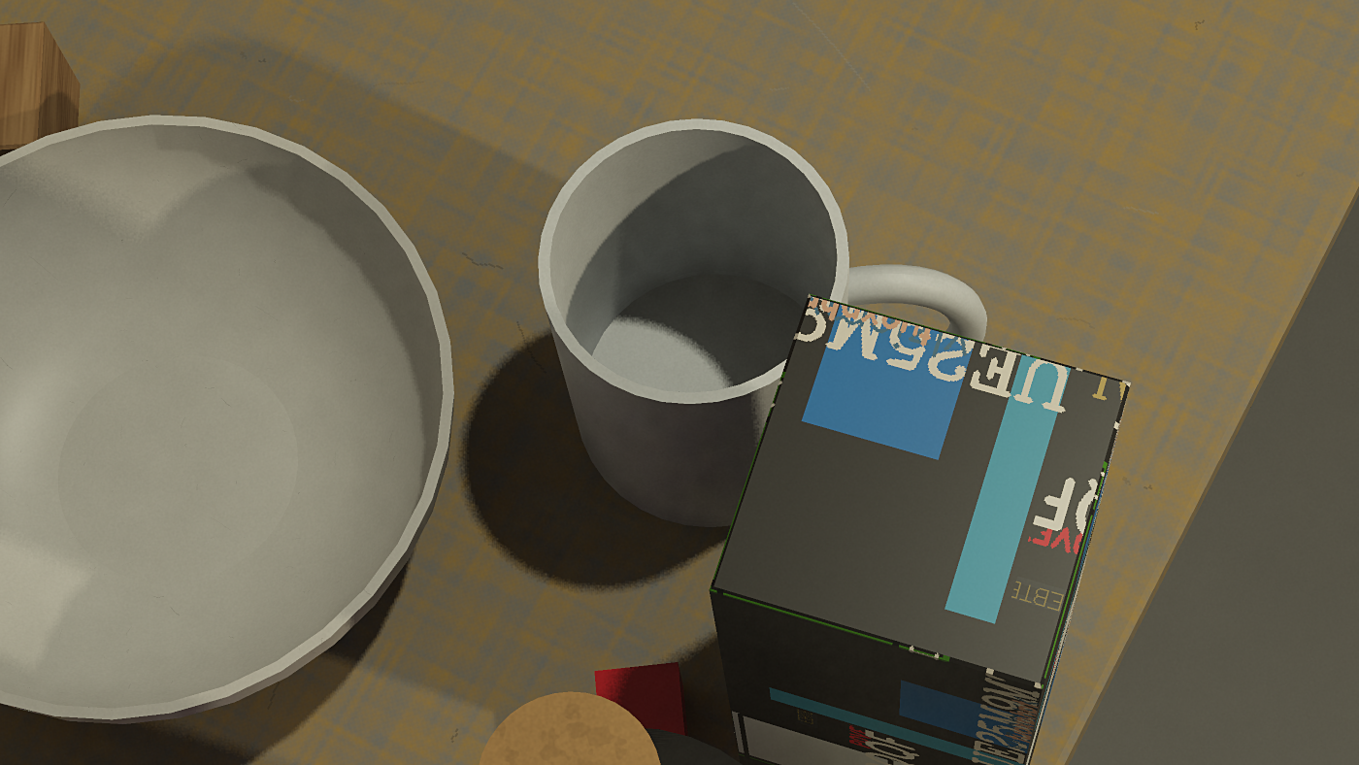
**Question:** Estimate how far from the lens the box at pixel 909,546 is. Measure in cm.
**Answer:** 55.6

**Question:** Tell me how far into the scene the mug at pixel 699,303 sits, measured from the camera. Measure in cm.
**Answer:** 78.8

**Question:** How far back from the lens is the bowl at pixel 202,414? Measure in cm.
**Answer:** 78.5

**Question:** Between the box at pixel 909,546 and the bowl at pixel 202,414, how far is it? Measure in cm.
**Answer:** 29.5

